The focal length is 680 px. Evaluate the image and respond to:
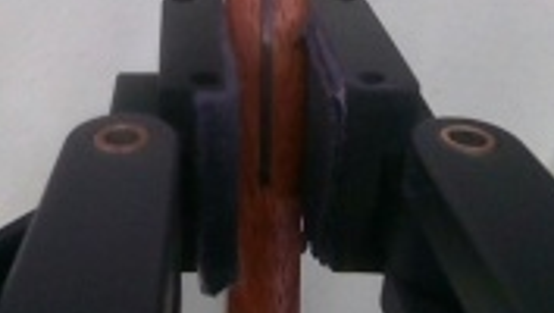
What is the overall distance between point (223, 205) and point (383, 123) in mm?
23

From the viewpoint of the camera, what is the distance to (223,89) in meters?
0.09

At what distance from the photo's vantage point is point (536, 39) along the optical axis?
7.22 inches

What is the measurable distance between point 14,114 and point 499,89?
0.396ft

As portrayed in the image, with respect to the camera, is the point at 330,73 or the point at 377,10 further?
the point at 377,10

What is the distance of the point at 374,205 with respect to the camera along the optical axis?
3.59 inches

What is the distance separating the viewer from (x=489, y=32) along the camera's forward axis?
0.591ft

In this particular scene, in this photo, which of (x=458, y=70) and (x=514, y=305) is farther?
(x=458, y=70)

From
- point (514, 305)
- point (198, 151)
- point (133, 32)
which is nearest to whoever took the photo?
point (514, 305)

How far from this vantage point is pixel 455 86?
0.581 ft

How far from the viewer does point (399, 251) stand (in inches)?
3.45

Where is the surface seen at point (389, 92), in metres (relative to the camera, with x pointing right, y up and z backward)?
(0.014, 0.008, -0.086)

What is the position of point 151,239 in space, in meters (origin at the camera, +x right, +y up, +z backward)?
(-0.012, -0.008, -0.065)

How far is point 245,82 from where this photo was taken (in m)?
0.10

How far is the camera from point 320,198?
93mm

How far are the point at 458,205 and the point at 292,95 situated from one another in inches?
1.37

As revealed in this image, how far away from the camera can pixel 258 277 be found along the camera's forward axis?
9.9 cm

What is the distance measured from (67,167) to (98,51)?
8.9 centimetres

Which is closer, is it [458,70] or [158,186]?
[158,186]

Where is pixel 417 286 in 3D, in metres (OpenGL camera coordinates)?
(0.017, -0.015, -0.085)

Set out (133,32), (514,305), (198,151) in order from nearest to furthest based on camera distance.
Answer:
(514,305) → (198,151) → (133,32)

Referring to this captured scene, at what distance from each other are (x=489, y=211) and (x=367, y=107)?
21 millimetres
